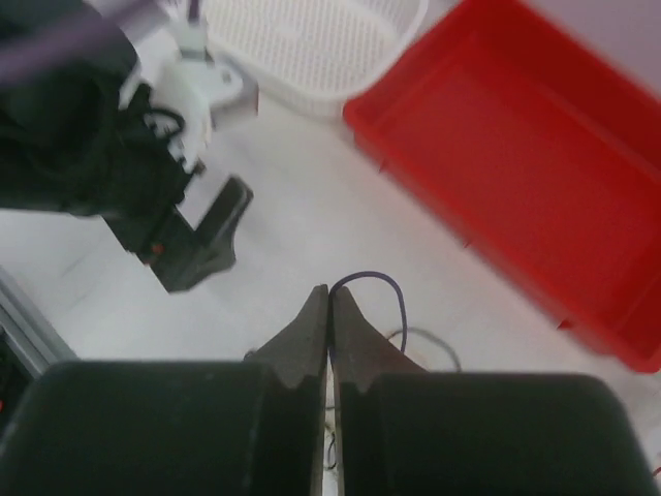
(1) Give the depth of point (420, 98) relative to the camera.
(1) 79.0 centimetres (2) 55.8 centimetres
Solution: 2
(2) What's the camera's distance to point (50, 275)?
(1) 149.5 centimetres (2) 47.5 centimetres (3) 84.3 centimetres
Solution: 2
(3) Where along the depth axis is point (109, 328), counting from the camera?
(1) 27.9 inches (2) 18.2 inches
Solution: 2
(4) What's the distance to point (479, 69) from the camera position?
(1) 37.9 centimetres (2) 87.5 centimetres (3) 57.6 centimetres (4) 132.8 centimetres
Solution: 3
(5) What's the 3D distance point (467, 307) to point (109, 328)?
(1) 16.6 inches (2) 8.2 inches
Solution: 1
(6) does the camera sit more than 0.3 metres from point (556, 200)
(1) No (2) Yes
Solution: 2
